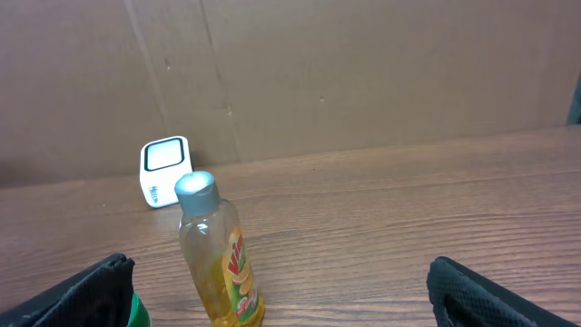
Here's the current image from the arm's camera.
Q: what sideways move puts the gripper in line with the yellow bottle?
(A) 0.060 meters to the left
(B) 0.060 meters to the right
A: (A)
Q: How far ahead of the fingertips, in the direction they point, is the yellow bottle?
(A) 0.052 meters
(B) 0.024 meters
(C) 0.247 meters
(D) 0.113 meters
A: (D)
